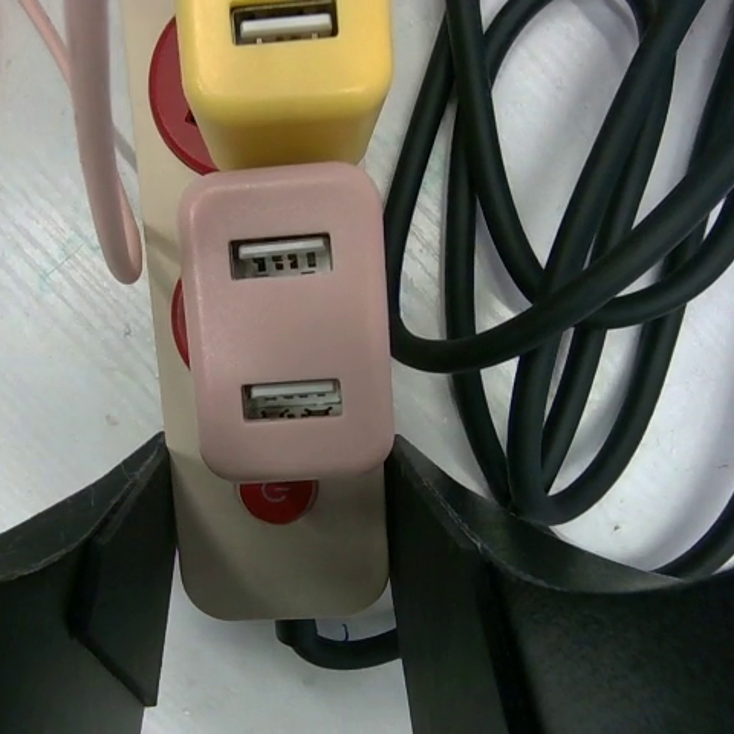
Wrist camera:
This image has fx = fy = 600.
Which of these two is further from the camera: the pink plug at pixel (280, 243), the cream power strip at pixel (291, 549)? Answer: cream power strip
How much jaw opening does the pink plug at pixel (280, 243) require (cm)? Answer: 3.0
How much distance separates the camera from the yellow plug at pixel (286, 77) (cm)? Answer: 8.0
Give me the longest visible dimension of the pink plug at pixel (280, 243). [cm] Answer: 4.7
